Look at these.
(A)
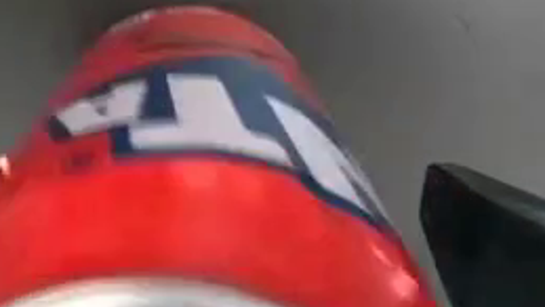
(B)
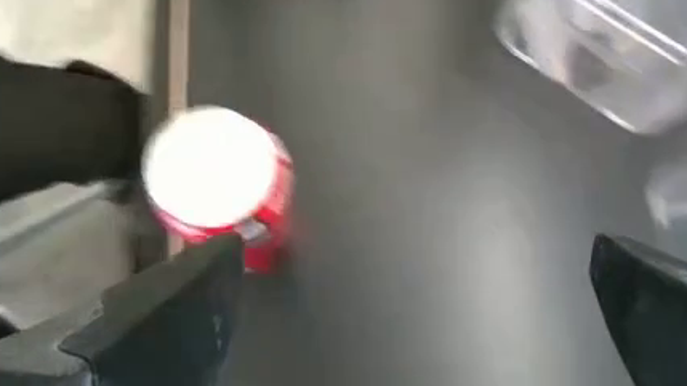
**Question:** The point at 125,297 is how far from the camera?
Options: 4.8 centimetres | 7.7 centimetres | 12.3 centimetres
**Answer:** 7.7 centimetres

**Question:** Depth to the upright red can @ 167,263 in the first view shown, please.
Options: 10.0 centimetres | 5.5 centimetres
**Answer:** 5.5 centimetres

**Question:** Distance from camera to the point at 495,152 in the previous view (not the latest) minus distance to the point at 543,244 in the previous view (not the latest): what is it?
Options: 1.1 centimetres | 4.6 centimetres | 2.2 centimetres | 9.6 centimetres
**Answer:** 9.6 centimetres

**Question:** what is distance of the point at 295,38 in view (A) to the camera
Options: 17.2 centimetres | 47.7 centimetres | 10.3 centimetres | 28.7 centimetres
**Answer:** 17.2 centimetres

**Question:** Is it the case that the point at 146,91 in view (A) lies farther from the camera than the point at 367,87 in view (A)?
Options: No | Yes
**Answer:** No

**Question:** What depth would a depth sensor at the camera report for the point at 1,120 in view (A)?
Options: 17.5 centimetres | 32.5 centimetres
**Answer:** 17.5 centimetres

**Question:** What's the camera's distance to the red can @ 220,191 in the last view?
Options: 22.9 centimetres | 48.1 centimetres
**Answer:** 22.9 centimetres

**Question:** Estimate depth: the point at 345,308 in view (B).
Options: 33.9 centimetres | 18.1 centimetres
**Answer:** 33.9 centimetres

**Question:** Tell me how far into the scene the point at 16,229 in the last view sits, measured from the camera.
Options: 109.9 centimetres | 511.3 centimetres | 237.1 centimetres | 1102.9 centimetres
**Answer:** 109.9 centimetres

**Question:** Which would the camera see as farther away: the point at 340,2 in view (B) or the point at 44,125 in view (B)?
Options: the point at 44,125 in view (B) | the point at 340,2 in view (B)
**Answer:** the point at 44,125 in view (B)

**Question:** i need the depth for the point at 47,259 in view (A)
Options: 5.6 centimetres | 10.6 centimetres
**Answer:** 5.6 centimetres

